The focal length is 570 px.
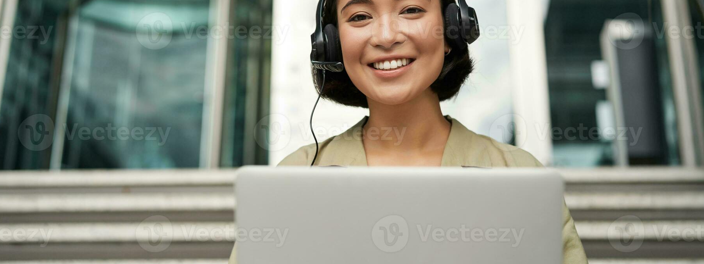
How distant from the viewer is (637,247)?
2.23m

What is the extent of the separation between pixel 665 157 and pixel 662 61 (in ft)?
2.25

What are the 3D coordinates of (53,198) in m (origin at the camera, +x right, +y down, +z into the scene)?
(-1.37, 0.31, 2.68)

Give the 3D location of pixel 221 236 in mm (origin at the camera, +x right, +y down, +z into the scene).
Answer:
(-540, 432, 2389)

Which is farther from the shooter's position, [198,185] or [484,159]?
[198,185]

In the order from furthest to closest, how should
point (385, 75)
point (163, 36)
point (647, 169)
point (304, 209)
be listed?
point (163, 36) → point (647, 169) → point (385, 75) → point (304, 209)

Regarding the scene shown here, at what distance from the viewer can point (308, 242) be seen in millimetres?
728

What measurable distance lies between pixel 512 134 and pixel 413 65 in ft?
10.2

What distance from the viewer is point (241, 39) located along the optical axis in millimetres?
4484

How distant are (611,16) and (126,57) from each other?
3.95 meters

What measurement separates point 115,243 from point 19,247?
1.22 feet

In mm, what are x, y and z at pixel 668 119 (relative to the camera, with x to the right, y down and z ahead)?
(2183, -87, 3860)

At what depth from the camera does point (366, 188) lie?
0.72 m

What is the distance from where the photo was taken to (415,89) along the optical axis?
107cm

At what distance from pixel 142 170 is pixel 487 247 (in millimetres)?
2811

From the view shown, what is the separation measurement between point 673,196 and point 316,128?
7.26 ft

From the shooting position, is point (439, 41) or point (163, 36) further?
point (163, 36)

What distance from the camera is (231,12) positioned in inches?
175

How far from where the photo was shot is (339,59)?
3.80 feet

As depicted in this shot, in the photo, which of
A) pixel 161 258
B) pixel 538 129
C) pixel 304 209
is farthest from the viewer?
pixel 538 129

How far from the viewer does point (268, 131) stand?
4311 mm

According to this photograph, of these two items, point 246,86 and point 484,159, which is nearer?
point 484,159

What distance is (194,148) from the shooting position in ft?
14.6
